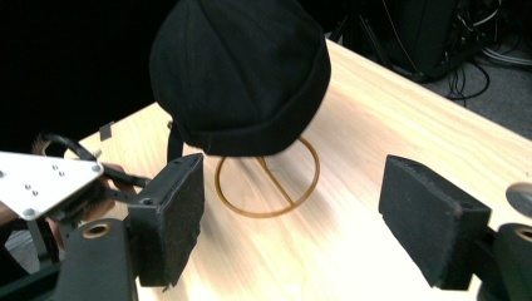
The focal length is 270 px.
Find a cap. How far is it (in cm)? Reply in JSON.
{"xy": [242, 69], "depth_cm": 20.5}
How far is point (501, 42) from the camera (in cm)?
148.0
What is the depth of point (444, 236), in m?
0.069
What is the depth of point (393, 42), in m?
1.427
